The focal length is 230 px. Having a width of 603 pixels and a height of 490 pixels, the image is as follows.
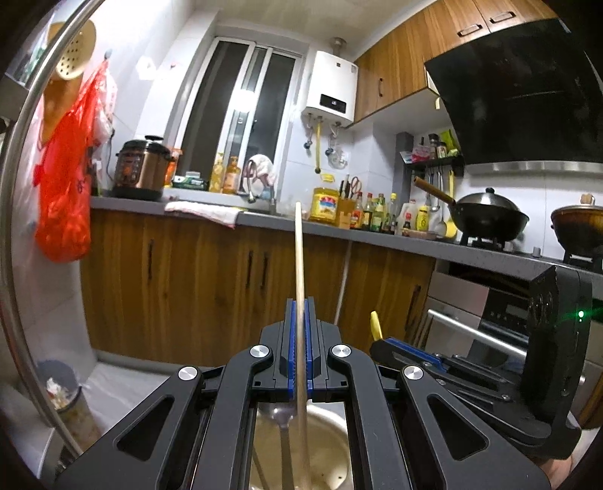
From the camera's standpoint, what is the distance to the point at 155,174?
2.809 ft

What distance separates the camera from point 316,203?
138.1 centimetres

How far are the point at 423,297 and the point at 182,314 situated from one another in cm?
88.1

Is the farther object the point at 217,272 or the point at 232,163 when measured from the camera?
the point at 232,163

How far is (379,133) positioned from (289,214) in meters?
0.824

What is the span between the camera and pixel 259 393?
0.066 metres

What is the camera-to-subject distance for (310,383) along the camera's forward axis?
0.069 meters

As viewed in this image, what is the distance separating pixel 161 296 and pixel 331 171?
1.294 metres

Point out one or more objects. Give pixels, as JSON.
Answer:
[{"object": "beige holder", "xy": [328, 452]}, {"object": "pale wooden chopstick", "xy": [298, 256]}]

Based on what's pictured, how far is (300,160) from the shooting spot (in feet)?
4.819

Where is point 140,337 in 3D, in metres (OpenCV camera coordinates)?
(-0.701, 0.384, 0.772)

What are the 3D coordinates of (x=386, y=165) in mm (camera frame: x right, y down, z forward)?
(561, -559, 1405)

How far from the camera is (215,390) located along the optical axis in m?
0.064

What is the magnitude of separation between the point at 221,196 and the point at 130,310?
2.788 ft

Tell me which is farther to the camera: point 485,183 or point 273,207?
point 273,207

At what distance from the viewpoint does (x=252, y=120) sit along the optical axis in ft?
4.842

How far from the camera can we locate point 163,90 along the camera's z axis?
3.192 ft

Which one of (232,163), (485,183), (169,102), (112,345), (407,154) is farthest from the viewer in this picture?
(232,163)
